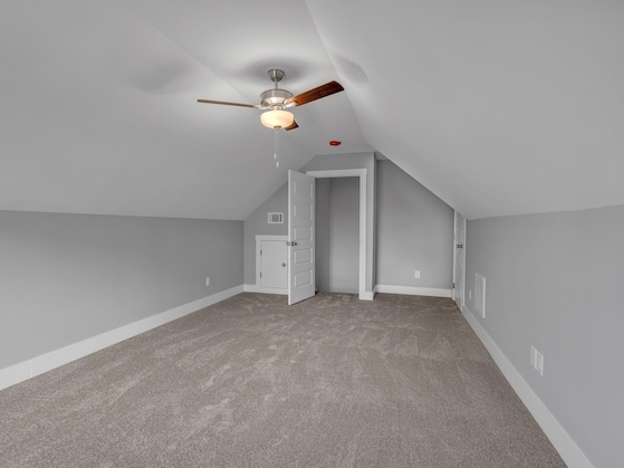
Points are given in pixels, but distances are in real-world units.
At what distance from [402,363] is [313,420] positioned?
3.78ft

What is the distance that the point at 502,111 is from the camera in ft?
4.59

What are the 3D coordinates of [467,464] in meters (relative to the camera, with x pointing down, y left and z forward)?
(1.11, -0.75, 1.67)

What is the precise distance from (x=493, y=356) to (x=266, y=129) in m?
3.12

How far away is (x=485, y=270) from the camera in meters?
3.44

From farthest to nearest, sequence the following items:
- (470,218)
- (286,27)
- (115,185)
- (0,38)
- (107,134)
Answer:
(470,218) → (115,185) → (107,134) → (286,27) → (0,38)

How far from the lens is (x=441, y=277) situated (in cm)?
566

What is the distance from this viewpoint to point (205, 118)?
2.99m

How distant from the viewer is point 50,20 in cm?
159

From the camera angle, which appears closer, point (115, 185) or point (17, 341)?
point (17, 341)

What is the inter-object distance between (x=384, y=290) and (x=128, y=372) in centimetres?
421

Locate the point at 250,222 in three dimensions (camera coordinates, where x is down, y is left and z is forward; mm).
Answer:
(-190, 1056, 5824)

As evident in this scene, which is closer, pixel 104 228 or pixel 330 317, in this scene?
pixel 104 228

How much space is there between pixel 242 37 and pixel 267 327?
2.88 meters

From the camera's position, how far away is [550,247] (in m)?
2.00

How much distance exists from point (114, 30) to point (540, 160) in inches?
86.4

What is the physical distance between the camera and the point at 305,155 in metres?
5.20

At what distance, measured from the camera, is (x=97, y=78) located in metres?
1.99

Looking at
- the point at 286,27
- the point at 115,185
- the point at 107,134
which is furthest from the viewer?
the point at 115,185

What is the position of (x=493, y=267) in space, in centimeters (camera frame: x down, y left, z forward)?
(30, -163, 313)

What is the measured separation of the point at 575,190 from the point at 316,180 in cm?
472

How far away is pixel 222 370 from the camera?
271 cm

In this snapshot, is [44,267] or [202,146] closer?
[44,267]
